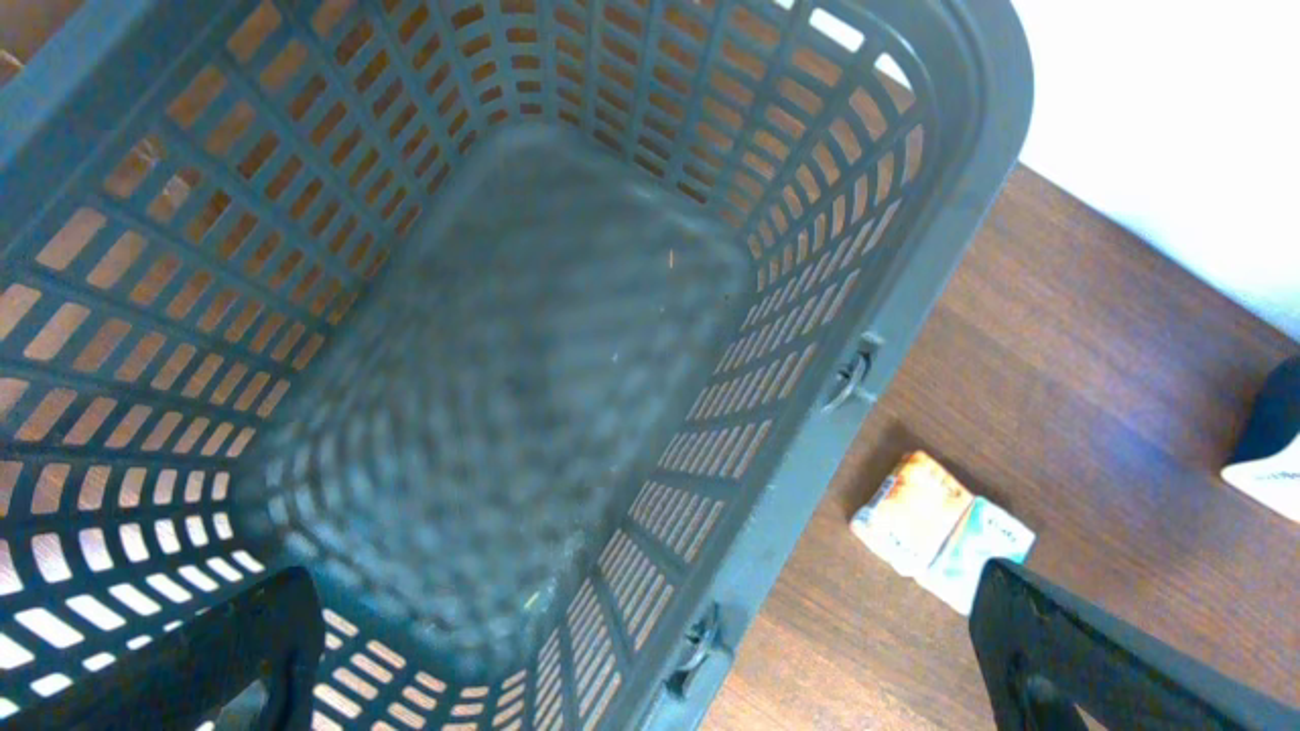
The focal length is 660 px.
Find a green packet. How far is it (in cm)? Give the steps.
Location: (990, 537)
Opposite edges: (945, 602), (1009, 516)
Span in the image = √((1009 − 945)² + (602 − 516)²) = 107 px
True span ≈ 7.8 cm
Distance from the camera = focal length × true span / span in the image = 660 × 7.8 / 107 = 48.1 cm
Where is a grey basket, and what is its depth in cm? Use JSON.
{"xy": [476, 273], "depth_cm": 48.0}
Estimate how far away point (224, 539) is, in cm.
42.7
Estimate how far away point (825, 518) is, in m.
0.490
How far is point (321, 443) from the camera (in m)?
0.453
